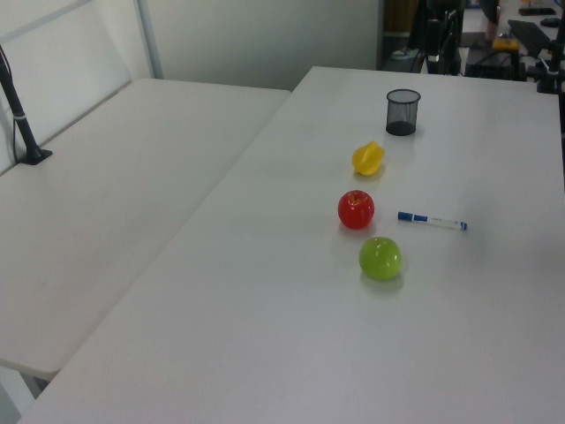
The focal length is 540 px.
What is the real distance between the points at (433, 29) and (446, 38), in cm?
4.1
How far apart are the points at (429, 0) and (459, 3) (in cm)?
5.5
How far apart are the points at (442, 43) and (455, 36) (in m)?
0.081
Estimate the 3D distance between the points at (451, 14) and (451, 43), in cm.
8.5
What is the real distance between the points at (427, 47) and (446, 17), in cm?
6.1
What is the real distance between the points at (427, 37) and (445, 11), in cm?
5.6
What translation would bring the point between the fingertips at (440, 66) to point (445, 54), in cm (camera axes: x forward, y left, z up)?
2.7, -1.7, 3.3
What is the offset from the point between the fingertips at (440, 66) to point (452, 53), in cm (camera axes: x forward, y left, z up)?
1.9, -2.9, 3.2
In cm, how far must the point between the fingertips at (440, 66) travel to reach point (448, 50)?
4.8
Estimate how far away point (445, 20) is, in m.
0.988
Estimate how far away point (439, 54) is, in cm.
100.5
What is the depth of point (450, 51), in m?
1.090
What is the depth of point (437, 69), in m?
1.027
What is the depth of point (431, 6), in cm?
99.5
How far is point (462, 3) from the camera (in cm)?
97.4
